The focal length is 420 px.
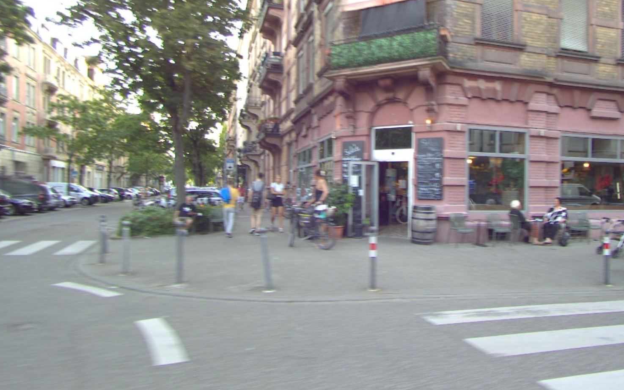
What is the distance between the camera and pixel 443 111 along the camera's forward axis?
1088 cm

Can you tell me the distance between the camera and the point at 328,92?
13.5 m

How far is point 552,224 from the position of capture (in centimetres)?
1090

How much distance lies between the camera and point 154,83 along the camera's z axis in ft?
49.8

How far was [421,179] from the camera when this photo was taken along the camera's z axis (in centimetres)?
1118

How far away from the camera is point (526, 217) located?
11.0 m

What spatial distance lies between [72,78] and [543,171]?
56643 mm

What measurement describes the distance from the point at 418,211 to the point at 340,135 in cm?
345

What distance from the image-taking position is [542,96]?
460 inches

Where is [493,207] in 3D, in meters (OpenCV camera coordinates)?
(5.06, 0.35, 11.36)

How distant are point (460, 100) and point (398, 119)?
1.72 m

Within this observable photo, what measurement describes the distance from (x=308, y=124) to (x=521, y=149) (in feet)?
27.1

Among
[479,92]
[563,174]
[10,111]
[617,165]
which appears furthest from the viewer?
[10,111]

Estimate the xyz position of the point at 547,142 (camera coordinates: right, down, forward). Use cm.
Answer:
(695, -149, 1191)

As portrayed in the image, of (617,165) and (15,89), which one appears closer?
(617,165)

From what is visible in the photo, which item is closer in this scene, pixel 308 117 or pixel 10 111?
pixel 308 117

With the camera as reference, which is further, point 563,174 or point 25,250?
point 563,174

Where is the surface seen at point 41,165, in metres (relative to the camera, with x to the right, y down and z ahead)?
(-27.67, -2.91, 44.08)

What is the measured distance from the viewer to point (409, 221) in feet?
35.0

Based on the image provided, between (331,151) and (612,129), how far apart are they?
881 cm

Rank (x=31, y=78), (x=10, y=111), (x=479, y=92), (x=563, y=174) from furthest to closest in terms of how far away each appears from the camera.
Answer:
(x=31, y=78) → (x=10, y=111) → (x=563, y=174) → (x=479, y=92)

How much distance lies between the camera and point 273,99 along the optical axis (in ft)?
87.5

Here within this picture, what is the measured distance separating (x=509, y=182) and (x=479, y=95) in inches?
101
